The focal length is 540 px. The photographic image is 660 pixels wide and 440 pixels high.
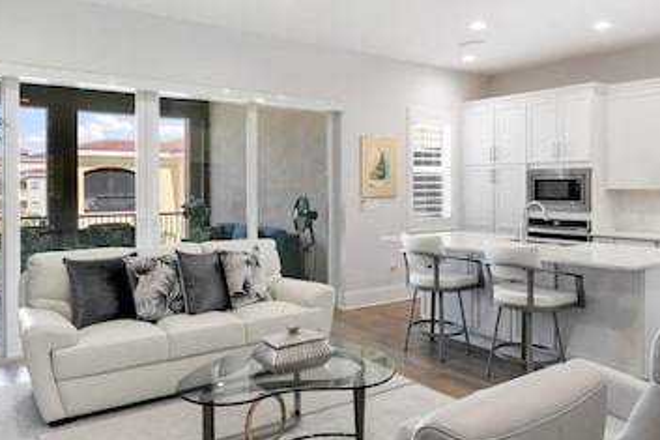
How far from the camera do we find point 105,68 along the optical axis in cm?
440

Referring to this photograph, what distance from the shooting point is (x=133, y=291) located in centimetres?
358

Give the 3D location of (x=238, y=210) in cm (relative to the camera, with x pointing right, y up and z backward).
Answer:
(-94, 11, -546)

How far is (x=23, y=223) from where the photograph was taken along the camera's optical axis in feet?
13.8

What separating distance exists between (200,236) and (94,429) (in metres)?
2.39

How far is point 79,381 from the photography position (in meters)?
3.07

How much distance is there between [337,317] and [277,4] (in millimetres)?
3128

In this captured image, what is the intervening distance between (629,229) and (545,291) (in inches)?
107

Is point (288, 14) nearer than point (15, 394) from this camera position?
No

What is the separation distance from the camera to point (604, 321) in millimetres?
3868

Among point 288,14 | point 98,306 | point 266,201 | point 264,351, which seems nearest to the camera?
point 264,351

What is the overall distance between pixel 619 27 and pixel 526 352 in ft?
11.1

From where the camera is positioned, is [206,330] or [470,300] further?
[470,300]

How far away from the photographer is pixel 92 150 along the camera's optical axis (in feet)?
14.9

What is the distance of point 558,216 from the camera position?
20.1 feet

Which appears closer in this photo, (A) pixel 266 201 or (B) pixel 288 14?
(B) pixel 288 14

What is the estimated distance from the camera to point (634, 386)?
2.13 meters

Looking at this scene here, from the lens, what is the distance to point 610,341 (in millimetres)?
3850

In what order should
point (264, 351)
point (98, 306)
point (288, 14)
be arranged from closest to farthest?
1. point (264, 351)
2. point (98, 306)
3. point (288, 14)

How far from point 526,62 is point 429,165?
1.73 m

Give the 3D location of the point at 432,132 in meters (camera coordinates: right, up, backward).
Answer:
(1.29, 1.13, -6.90)

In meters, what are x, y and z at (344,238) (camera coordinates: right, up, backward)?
(0.15, -0.19, -6.10)

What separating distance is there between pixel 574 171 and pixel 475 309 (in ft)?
7.55
